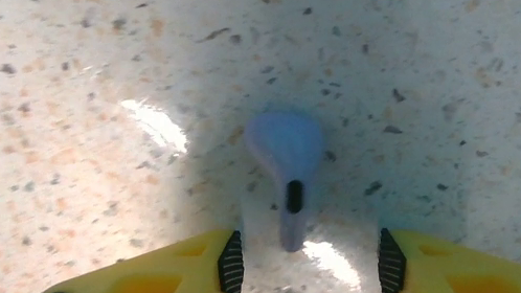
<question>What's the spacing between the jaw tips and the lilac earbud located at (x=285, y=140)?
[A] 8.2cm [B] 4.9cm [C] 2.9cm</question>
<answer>C</answer>
